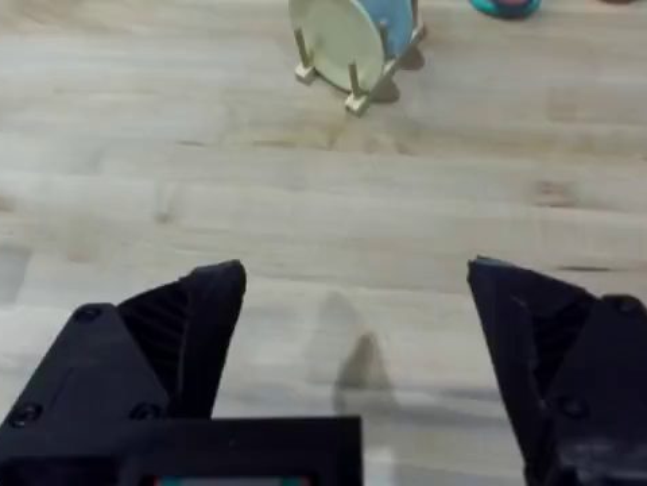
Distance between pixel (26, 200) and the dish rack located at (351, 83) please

358 millimeters

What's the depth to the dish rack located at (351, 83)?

478 millimeters

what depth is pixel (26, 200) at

533 millimeters

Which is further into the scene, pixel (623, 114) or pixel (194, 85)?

Pixel (194, 85)

